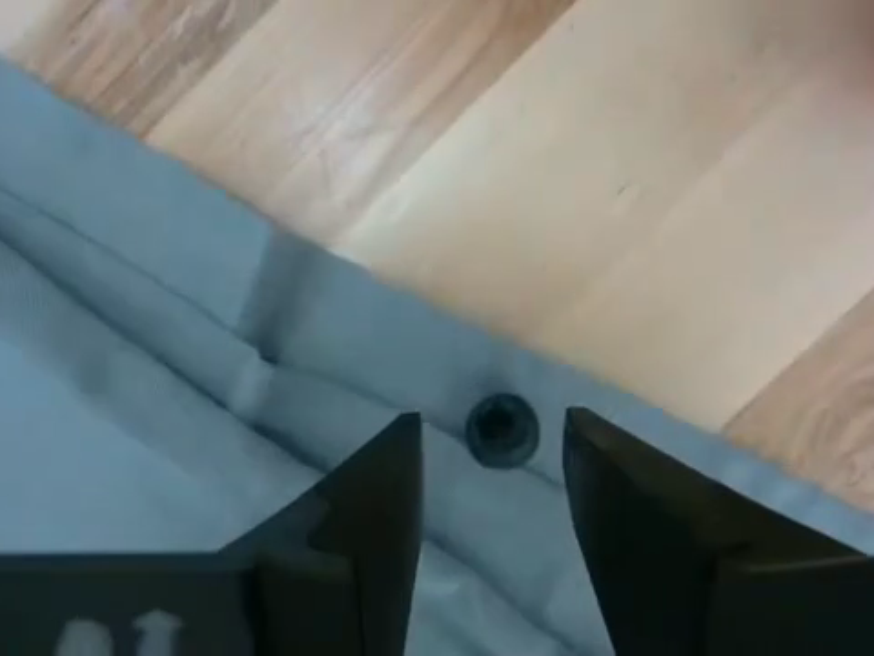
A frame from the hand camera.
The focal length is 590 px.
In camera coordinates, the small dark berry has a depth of 125 millimeters.
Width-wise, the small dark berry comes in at 15 millimeters.
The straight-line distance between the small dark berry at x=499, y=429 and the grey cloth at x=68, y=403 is 90 millimeters.
